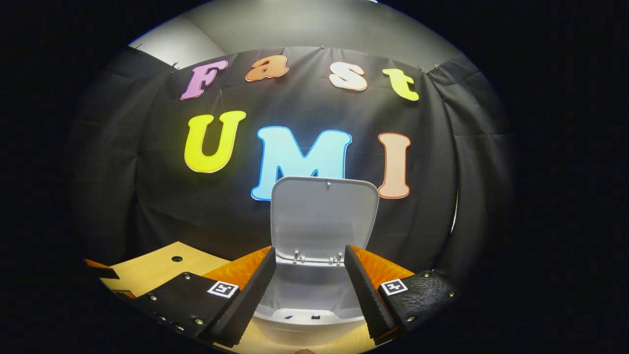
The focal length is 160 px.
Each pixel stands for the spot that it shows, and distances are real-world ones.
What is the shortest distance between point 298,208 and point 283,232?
0.064 m

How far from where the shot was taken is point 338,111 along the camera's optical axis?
557mm

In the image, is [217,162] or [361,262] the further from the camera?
[217,162]

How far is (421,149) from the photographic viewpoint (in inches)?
22.15

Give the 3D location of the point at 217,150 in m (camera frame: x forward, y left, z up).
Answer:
(0.527, 0.370, 0.134)

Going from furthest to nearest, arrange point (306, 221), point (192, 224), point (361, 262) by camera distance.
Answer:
point (192, 224)
point (306, 221)
point (361, 262)

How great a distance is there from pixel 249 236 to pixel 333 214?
1.393 feet

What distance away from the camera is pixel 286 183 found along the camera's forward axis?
25.3 cm

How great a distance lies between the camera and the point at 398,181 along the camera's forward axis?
0.559 m

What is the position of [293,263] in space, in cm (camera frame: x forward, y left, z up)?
(27.9, 3.7, -19.5)

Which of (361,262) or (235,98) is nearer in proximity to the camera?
(361,262)

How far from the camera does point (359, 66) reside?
0.574 metres

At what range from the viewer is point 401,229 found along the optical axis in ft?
1.829

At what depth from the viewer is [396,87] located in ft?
1.873

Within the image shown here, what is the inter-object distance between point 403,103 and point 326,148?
0.479 m

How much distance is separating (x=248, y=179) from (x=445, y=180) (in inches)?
34.28

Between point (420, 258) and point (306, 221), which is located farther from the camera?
point (420, 258)

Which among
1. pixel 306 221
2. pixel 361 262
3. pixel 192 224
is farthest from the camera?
pixel 192 224

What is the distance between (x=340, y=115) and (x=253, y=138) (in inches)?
13.70

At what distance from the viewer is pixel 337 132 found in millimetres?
548

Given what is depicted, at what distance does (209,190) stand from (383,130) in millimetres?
750

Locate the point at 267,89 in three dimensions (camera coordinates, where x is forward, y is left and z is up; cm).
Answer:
(55.0, 19.0, 44.6)

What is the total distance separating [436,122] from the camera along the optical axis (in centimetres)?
55.6
